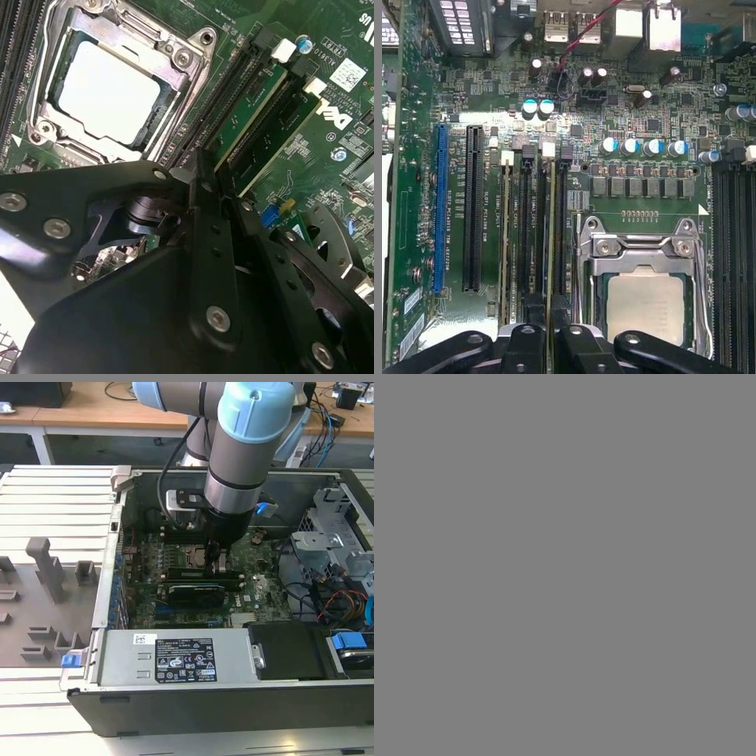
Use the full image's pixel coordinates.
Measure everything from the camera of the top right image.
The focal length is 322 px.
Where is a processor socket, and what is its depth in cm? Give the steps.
Location: (646, 305)
Edge pixels: (607, 302), (684, 307)
Span in the image = √((684 - 607)² + (307 - 302)²) = 77 px
Physical span ≈ 4.3 cm
Distance from the camera = focal length × physical span / span in the image = 322 × 4.3 / 77 = 18.0 cm
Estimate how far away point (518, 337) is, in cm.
10.7
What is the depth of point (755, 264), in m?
0.183
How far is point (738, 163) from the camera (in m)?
0.176
